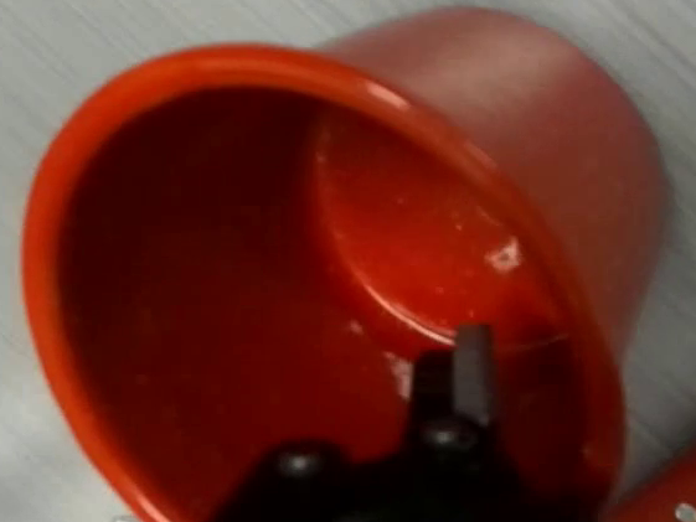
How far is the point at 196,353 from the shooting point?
17.4 centimetres

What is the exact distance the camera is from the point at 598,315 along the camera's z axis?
107mm

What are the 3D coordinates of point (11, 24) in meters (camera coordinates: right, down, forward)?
(-0.083, -0.059, 0.240)

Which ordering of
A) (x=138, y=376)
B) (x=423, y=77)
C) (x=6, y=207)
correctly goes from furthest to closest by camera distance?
(x=6, y=207) > (x=138, y=376) > (x=423, y=77)

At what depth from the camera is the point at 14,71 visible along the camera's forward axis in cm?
24.6

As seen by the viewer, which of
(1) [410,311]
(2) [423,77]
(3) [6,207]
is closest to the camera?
(2) [423,77]

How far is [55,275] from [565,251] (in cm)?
7.9

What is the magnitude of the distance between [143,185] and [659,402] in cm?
11.8

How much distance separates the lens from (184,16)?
214 mm

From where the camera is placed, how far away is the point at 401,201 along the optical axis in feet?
0.642

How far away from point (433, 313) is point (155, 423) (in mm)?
68

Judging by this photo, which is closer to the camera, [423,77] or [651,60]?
[423,77]

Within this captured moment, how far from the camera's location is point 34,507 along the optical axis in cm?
32.7

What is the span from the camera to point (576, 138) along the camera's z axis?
0.132 metres

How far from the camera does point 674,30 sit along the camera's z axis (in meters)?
0.163

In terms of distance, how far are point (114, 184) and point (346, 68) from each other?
0.048m

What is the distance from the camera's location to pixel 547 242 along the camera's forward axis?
103mm

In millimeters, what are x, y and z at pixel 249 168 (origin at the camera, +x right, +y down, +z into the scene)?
(-18, -18, 180)

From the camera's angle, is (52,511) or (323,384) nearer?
(323,384)

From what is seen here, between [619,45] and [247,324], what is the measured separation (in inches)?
3.59

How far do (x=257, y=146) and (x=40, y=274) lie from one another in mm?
50

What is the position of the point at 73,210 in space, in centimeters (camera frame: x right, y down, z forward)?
(-3.9, -0.7, 13.6)

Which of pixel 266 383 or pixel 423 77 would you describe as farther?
pixel 266 383
